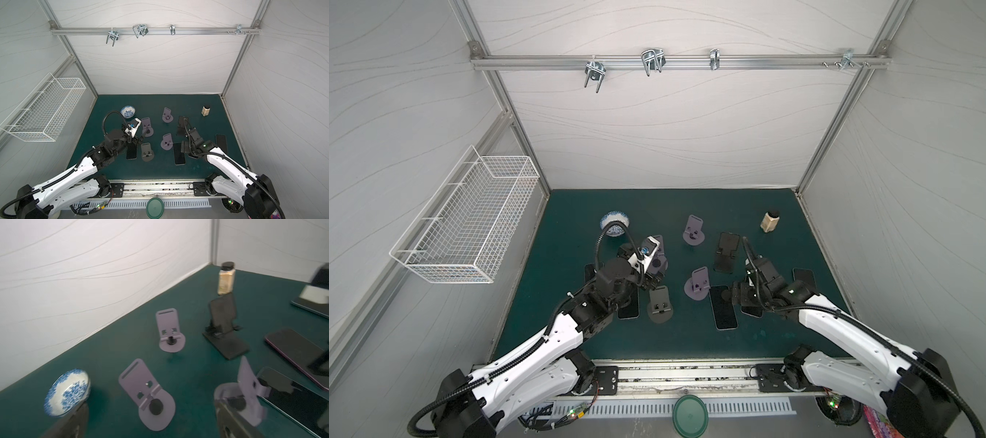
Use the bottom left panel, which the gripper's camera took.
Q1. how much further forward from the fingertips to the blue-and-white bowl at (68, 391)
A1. 21.8 centimetres

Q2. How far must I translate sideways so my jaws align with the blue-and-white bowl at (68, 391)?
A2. left 23.5 centimetres

